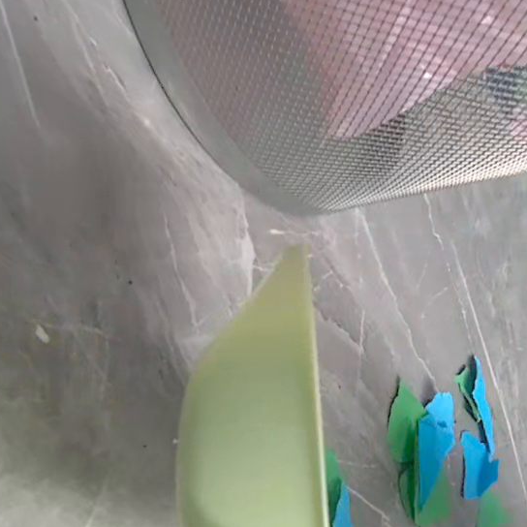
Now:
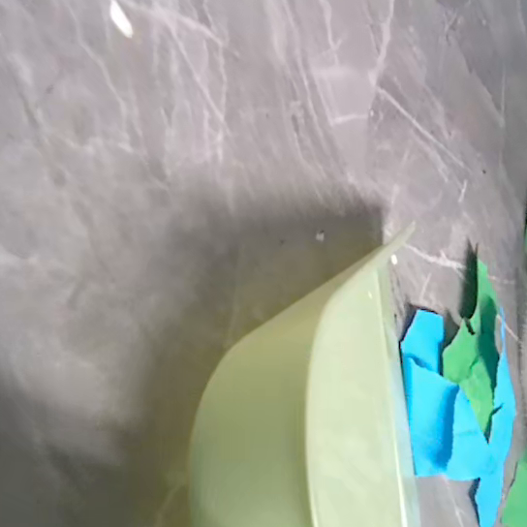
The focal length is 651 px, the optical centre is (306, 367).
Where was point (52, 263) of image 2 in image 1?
out of view
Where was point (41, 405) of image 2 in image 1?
out of view
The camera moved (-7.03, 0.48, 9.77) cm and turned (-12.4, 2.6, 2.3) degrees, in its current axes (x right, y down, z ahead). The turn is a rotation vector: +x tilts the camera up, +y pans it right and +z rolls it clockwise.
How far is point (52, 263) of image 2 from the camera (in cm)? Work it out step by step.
In image 1: out of view, so can't triangulate
Estimated depth: about 11.0 cm
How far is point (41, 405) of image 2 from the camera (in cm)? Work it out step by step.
In image 1: out of view, so can't triangulate
Estimated depth: about 10.8 cm
